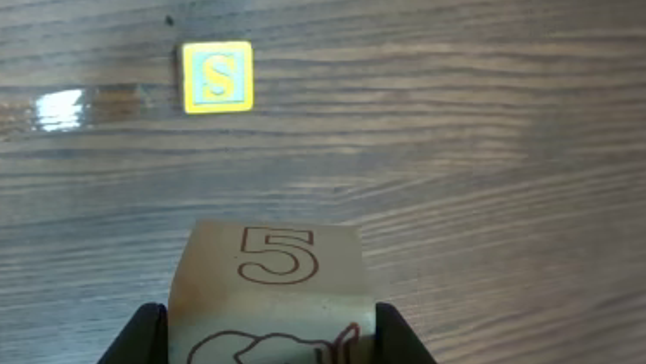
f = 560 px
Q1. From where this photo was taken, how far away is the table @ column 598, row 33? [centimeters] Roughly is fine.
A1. About 33 cm

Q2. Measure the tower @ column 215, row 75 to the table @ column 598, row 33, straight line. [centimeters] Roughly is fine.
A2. About 22 cm

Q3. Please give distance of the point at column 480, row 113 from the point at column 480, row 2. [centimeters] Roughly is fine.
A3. About 6 cm

